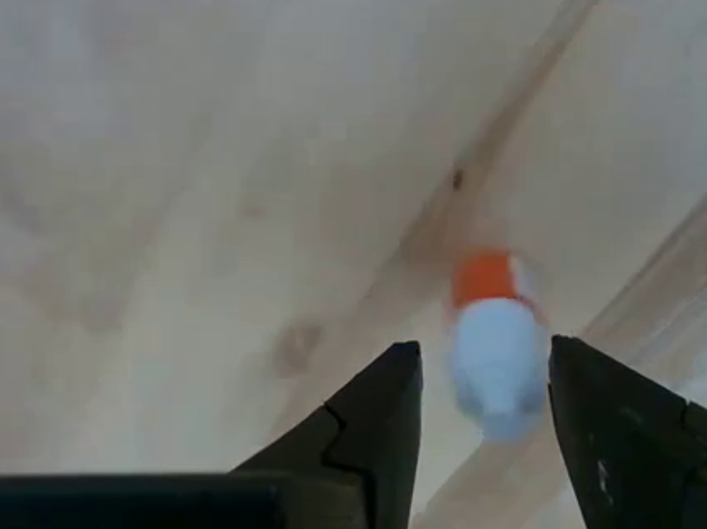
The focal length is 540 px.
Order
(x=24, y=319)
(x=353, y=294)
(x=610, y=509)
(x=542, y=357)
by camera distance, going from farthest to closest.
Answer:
1. (x=24, y=319)
2. (x=353, y=294)
3. (x=542, y=357)
4. (x=610, y=509)

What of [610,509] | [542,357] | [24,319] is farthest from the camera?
[24,319]

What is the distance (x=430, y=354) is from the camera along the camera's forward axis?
0.14 metres

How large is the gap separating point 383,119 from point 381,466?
0.07m

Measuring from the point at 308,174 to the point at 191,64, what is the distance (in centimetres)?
3.2

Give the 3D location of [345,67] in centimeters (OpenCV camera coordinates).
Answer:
(-0.1, -4.0, 11.1)

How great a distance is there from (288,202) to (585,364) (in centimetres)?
7.4

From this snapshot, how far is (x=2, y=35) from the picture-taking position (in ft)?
0.41

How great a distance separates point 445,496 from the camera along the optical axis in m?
0.15

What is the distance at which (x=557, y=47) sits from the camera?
0.332 ft

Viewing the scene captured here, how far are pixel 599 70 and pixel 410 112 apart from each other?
0.04 metres

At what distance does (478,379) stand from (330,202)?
0.05 m

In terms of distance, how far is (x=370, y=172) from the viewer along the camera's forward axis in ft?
0.39

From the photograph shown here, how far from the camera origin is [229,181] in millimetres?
127

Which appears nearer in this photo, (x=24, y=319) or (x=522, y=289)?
(x=522, y=289)

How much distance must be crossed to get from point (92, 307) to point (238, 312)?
0.04 meters

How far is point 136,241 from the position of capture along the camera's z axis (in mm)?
140

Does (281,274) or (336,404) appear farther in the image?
(281,274)

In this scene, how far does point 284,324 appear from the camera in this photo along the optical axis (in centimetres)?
14.2

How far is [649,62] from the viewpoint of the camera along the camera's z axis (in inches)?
3.91

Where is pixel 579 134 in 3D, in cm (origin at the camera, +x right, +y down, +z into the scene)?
(4.7, -2.7, 10.7)

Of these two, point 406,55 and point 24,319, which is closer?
point 406,55

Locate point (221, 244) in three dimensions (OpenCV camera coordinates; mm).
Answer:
(-31, -5, 135)
